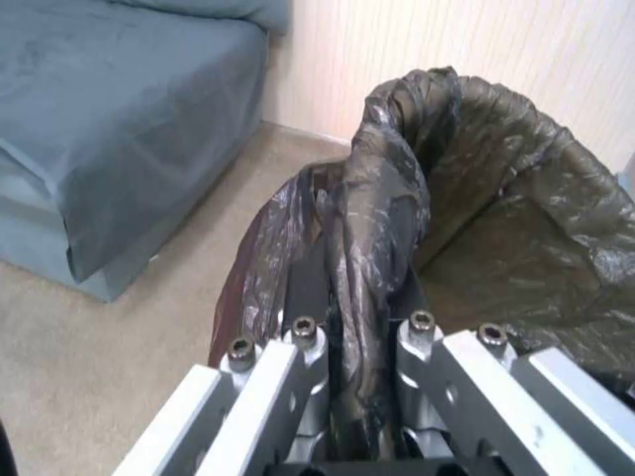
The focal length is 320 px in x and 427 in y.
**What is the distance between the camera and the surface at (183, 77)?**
Approx. 65.1 cm

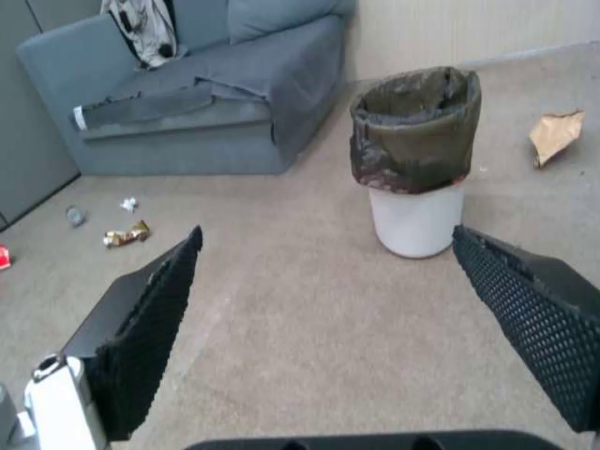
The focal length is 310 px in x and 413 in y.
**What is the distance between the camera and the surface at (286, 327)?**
Approx. 63.8 cm

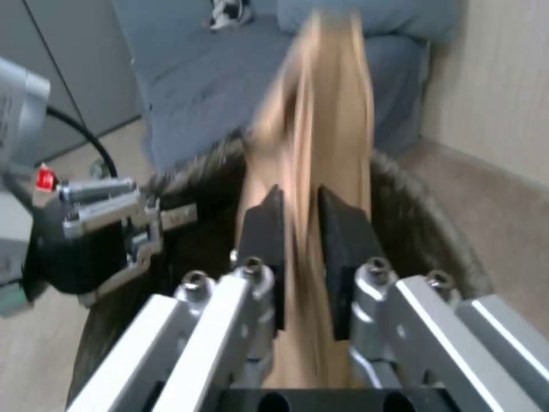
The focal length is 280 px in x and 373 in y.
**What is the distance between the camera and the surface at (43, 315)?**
Approx. 78.7 cm

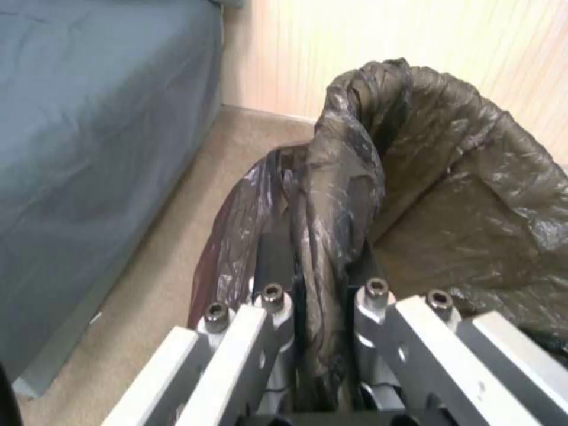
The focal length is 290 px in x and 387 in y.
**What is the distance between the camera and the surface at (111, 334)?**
Approx. 50.9 cm

